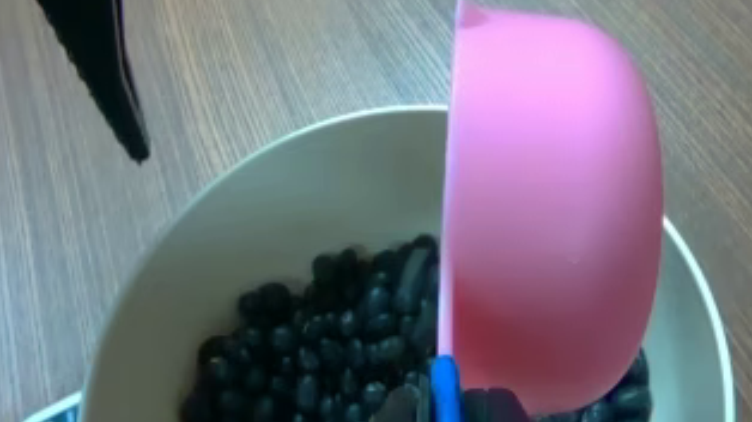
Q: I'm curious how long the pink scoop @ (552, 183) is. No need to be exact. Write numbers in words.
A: Seven centimetres
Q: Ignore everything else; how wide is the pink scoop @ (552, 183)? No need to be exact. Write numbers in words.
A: Four centimetres
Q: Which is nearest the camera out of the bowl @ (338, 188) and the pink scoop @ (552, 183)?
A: The pink scoop
